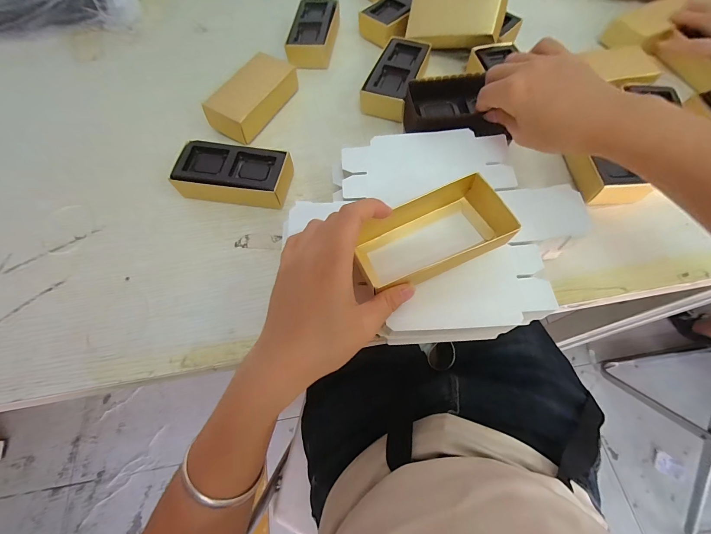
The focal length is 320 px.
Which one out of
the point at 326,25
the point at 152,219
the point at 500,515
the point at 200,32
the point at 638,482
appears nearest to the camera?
the point at 500,515

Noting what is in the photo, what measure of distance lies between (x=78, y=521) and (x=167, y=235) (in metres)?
0.967

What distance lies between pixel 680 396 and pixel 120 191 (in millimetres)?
1281

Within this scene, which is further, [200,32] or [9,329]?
[200,32]

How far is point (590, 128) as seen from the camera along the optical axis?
22.3 centimetres

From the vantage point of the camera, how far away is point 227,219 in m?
0.333

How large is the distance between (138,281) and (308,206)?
0.599 ft

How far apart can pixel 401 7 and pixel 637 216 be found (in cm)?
39.7

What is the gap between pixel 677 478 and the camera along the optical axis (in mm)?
808

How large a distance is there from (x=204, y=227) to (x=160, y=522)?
24.4 centimetres

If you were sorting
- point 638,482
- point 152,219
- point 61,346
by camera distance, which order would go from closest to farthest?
point 61,346, point 152,219, point 638,482

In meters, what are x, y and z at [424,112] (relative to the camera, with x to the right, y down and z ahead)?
(0.071, -0.159, 0.327)

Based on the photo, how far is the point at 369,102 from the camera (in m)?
0.386

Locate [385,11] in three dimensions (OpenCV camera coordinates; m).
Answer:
(0.041, -0.352, 0.438)

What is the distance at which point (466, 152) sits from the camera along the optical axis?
303mm

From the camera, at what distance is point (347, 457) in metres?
0.392

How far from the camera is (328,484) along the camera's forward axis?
394 mm

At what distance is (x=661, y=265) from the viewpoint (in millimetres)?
297

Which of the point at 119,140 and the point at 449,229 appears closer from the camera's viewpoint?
the point at 449,229

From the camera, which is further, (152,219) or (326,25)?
(326,25)

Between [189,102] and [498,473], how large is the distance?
539 millimetres

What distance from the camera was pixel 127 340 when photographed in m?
0.282

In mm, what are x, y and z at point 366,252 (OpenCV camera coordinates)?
(9, -12, 260)
